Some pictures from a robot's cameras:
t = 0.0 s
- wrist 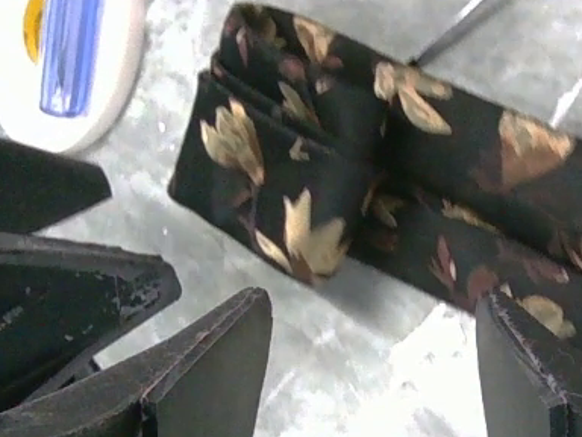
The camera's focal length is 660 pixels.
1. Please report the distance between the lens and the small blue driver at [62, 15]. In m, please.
0.295 metres
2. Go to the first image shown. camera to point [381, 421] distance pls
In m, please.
0.222 metres
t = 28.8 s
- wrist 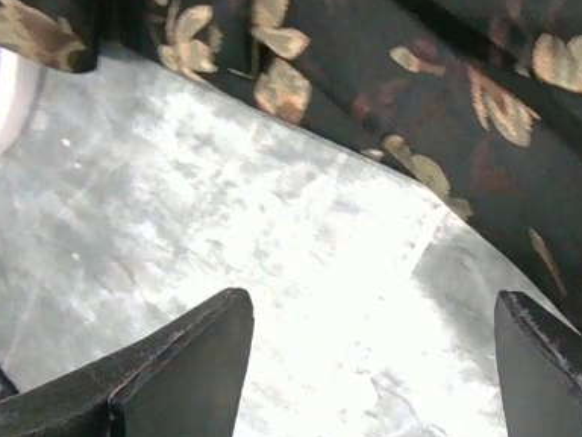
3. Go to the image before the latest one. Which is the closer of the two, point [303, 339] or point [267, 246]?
Point [267, 246]
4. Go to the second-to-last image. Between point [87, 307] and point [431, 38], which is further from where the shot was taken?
Point [431, 38]
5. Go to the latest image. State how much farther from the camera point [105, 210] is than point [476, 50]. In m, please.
0.107 metres
